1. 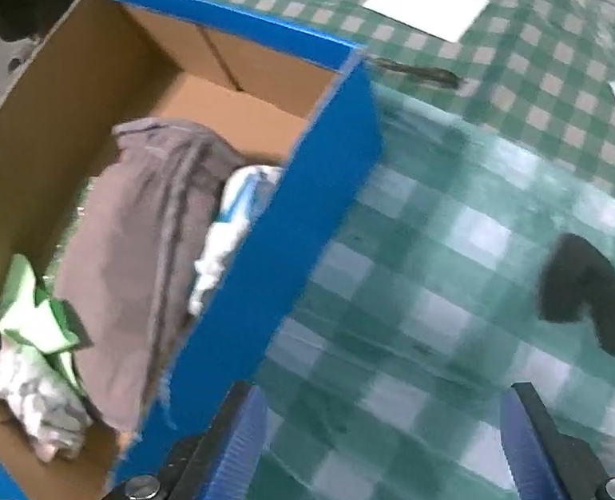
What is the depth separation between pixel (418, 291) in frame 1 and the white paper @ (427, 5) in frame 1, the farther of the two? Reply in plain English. Around 18.0 inches, I think.
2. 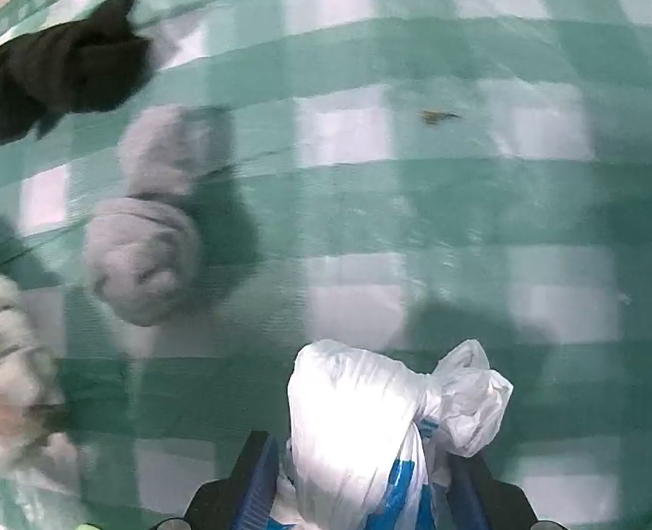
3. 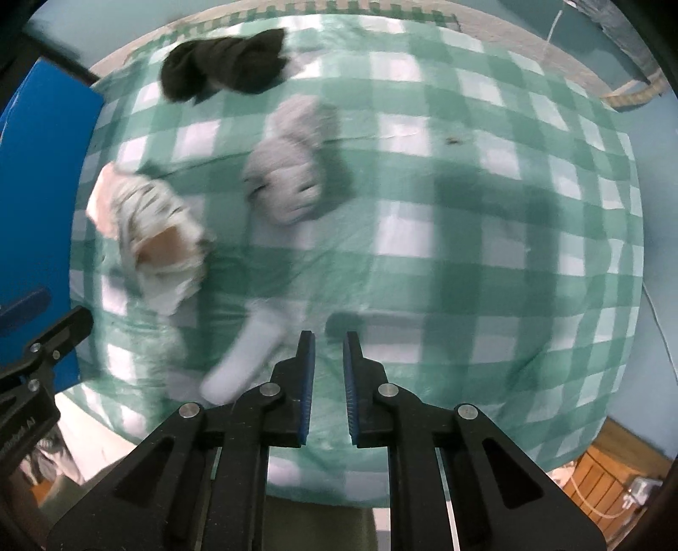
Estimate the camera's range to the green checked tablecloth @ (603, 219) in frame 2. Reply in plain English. I'd estimate 4.7 inches.
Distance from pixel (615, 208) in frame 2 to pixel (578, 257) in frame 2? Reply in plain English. Around 0.8 inches.
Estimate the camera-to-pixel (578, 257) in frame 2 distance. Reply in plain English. The depth is 4.7 inches.
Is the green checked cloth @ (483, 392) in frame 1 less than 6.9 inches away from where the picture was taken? No.
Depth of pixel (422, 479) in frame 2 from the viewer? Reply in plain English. Roughly 3.2 inches.
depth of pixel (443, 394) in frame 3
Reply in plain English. About 5.5 inches.
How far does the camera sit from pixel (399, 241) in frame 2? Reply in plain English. Maybe 5.3 inches.
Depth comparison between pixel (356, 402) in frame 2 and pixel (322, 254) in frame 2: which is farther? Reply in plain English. pixel (322, 254) in frame 2
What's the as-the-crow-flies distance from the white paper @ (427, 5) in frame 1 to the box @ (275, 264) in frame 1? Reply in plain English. 27.2 inches
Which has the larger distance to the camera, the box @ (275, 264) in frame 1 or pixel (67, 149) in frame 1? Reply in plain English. That's pixel (67, 149) in frame 1.
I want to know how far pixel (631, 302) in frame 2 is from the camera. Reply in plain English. The camera is 4.5 inches from pixel (631, 302) in frame 2.
